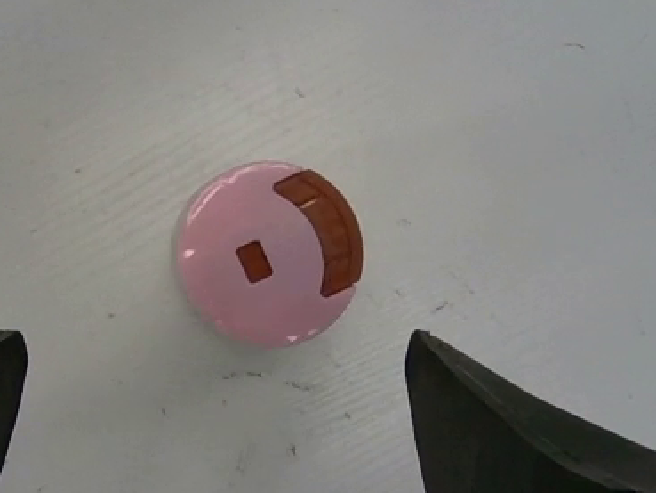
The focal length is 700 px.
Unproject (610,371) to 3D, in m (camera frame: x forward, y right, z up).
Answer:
(0.296, 0.114, -0.051)

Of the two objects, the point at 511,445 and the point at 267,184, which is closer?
the point at 511,445

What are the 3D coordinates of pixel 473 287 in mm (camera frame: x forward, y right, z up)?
(288, 58, -17)

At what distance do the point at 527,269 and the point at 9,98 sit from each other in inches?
8.53

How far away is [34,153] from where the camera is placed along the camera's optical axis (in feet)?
0.863

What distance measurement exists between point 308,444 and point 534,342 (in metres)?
0.100

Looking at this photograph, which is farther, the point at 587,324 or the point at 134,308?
the point at 587,324

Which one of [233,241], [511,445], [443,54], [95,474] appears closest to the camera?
[511,445]

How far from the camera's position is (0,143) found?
261mm

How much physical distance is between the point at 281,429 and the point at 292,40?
15.5 cm

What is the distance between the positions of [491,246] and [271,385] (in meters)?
0.105

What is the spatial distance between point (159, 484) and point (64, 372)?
0.192 feet

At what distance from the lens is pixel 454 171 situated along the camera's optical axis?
0.943 feet

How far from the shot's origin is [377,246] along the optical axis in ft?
0.927

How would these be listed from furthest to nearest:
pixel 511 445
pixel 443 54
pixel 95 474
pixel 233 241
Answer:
pixel 443 54
pixel 95 474
pixel 233 241
pixel 511 445

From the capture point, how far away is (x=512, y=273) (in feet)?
0.954

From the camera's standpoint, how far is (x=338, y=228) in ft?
0.566

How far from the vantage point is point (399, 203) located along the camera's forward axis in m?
0.284

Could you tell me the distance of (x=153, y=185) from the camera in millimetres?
270

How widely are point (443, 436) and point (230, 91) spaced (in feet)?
0.608

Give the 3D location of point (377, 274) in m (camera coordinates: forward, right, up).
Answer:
(0.282, 0.019, -0.012)

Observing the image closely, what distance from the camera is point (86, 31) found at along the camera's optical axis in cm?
26.7

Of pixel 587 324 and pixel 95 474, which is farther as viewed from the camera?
pixel 587 324
